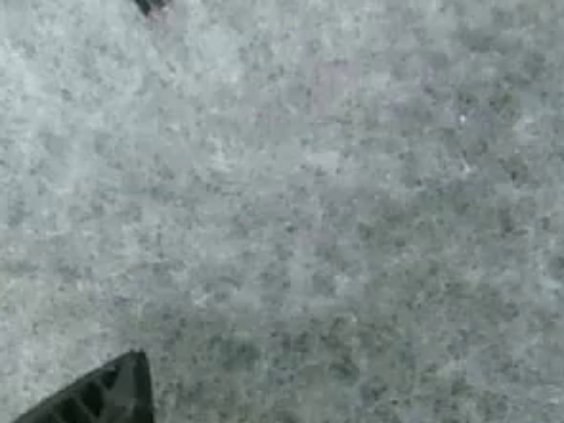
The range from the camera to the spot at pixel (434, 16) is 0.15 meters.
The photo places the spot at pixel (117, 257) at a depth of 0.14 meters.
The estimated distance from the spot at pixel (140, 286) to the spot at pixel (331, 278) is 0.03 meters.
The range from the camera to the spot at pixel (331, 278) is 0.14 meters.
From where the picture was taken, the spot at pixel (23, 259) is about 0.13 meters away.
The spot at pixel (494, 133) appears at a camera distance of 0.15 meters.
